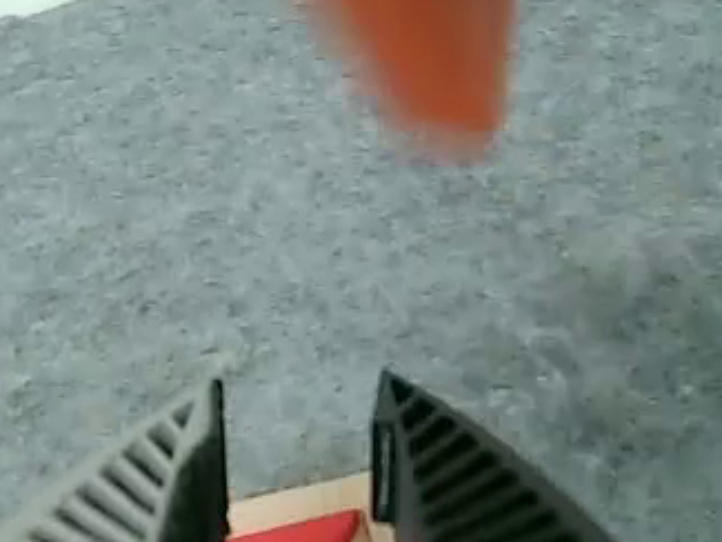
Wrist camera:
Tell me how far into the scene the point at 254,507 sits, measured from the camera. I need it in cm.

That's 24.3 cm.

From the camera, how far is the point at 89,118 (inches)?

About 13.6 in.

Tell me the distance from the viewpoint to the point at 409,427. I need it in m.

0.113 m, roughly.

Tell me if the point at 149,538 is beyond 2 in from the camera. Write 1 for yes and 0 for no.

1

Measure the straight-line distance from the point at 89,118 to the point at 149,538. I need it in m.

Estimated: 0.272 m.

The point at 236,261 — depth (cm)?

The camera is 29.9 cm from the point at 236,261.

